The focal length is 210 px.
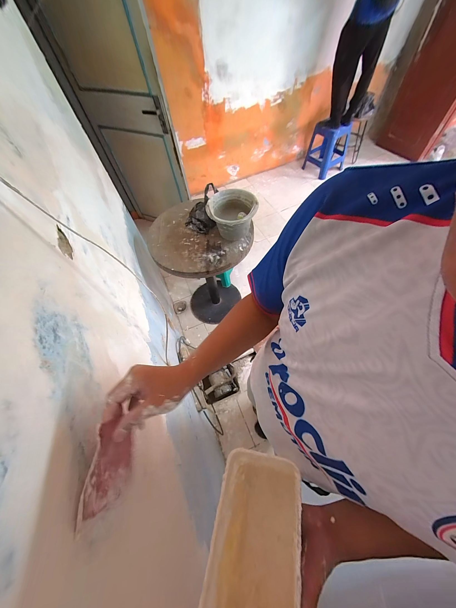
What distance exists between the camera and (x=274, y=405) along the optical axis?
367mm

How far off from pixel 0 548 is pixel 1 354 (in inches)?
6.15

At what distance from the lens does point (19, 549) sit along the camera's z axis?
0.171 m

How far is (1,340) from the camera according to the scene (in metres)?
0.224

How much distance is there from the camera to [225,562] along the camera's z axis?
0.989ft

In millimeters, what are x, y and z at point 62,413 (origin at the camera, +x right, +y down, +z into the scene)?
(-207, 136, 267)

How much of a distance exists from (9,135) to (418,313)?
0.677 meters

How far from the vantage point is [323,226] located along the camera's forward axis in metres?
0.222

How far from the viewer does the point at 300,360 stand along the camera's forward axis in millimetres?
264

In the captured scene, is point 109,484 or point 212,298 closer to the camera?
point 109,484

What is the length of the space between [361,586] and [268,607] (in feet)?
0.533

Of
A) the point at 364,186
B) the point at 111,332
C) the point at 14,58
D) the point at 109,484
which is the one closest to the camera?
the point at 364,186

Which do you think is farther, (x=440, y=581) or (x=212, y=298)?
(x=212, y=298)

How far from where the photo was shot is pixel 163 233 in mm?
1230

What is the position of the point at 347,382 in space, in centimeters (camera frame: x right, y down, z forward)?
(11.8, 7.8, 21.1)

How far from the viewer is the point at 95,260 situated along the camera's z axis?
56.7 centimetres

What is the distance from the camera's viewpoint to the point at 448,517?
6.53 inches

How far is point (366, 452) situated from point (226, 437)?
128.9 cm

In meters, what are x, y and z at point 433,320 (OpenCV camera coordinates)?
(0.145, 0.012, 0.151)

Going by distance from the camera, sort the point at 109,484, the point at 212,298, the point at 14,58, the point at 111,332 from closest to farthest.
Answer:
the point at 109,484 → the point at 111,332 → the point at 14,58 → the point at 212,298

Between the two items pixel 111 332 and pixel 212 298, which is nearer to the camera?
pixel 111 332

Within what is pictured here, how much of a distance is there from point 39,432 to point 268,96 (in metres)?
2.946

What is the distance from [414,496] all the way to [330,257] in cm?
22.0
